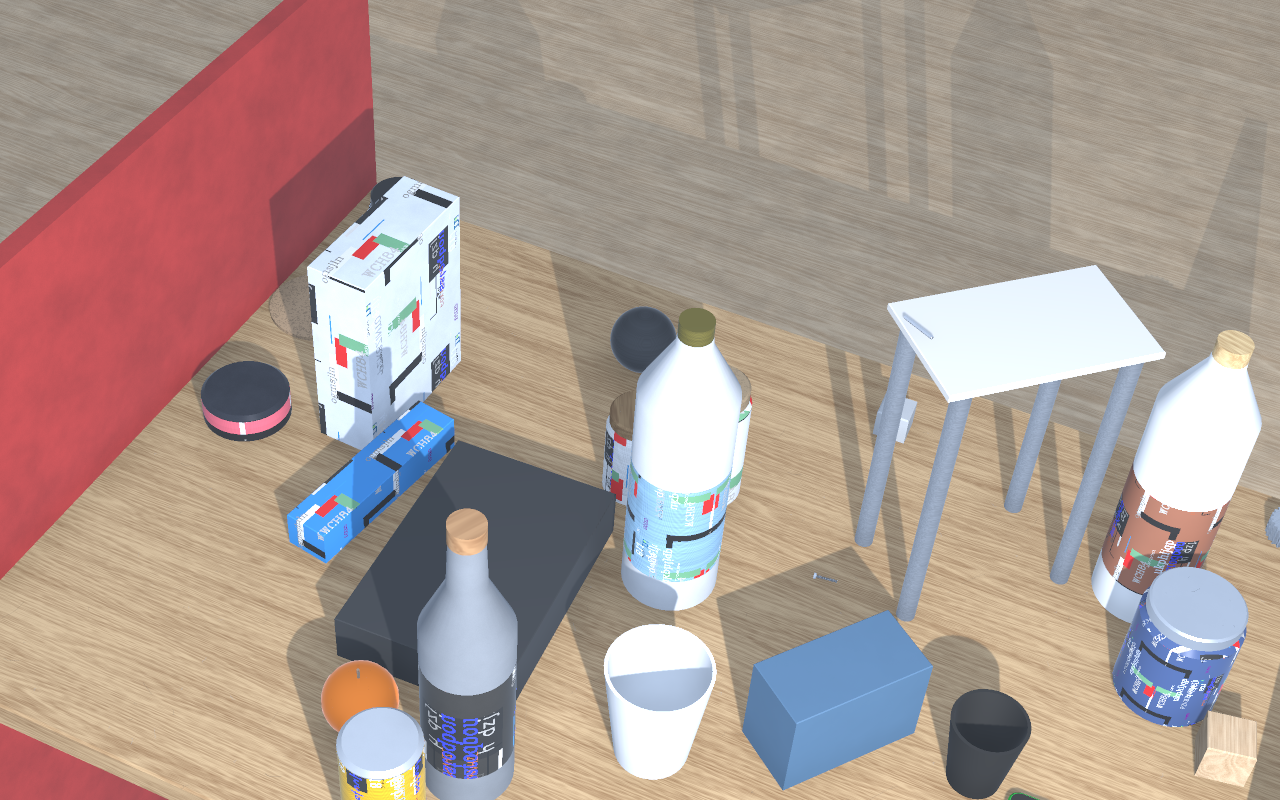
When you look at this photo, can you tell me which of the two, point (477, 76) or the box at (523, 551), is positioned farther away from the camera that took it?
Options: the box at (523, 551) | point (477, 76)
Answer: point (477, 76)
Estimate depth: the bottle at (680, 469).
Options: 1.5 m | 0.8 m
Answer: 1.5 m
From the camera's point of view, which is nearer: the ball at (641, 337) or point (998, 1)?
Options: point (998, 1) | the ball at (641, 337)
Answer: the ball at (641, 337)
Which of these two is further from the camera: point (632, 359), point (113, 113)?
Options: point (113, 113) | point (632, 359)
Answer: point (113, 113)
